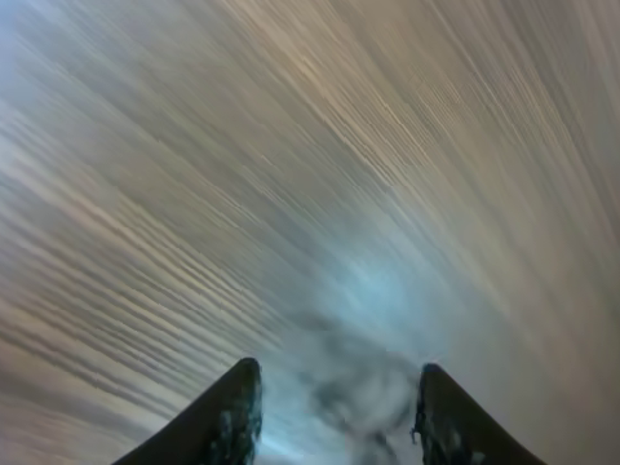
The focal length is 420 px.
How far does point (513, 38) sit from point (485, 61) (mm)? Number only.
30
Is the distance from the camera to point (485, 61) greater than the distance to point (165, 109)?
yes
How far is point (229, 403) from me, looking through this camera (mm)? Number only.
72
